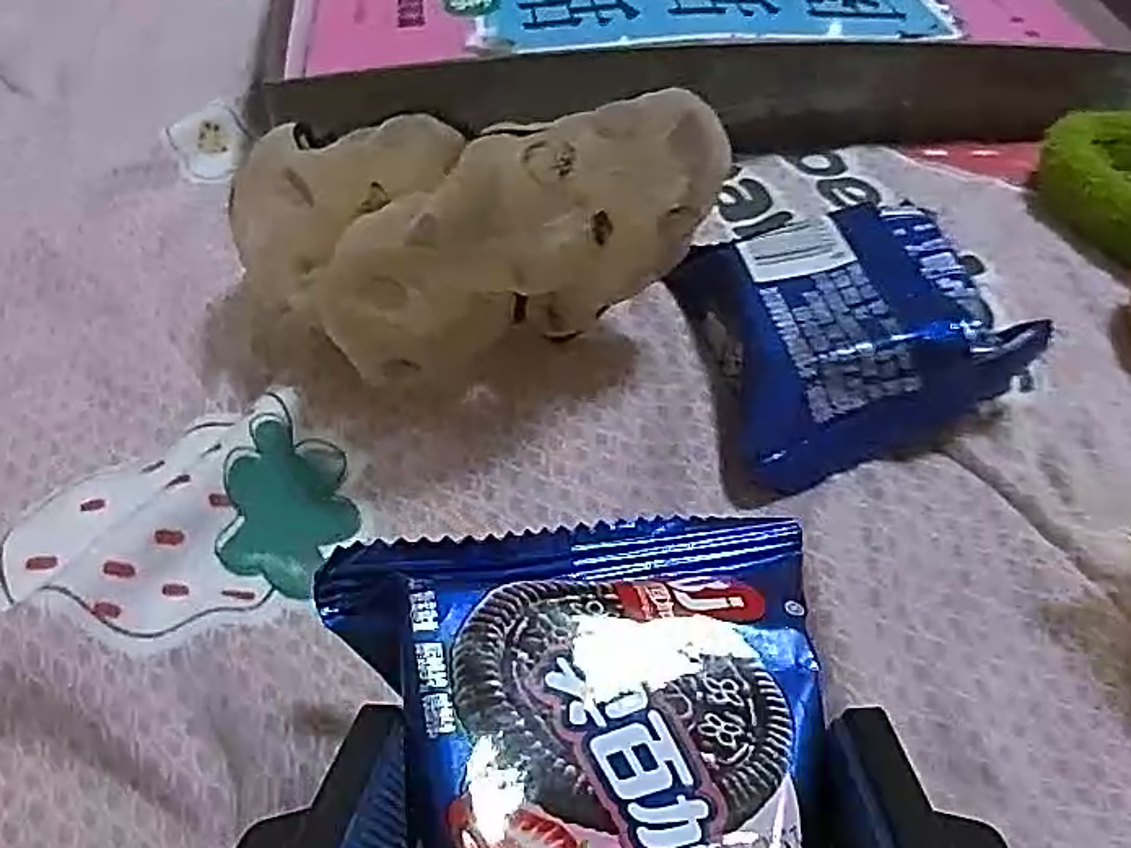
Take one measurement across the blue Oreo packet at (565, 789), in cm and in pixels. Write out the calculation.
Actual size ≈ 4.9 cm
Edge pixels: (415, 817), (820, 742)
Size in pixels = √((820 - 415)² + (817 - 742)²) = 412 px
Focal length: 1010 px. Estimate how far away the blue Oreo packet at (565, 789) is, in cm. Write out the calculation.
Distance = focal length · actual size / size in pixels = 1010 · 4.9 / 412 = 12.0 cm
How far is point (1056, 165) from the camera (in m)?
0.25
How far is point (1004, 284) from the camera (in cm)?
23.0
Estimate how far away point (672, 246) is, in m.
0.20
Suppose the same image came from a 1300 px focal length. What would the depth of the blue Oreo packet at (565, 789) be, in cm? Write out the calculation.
Distance = focal length · actual size / size in pixels = 1300 · 4.9 / 412 = 15.5 cm
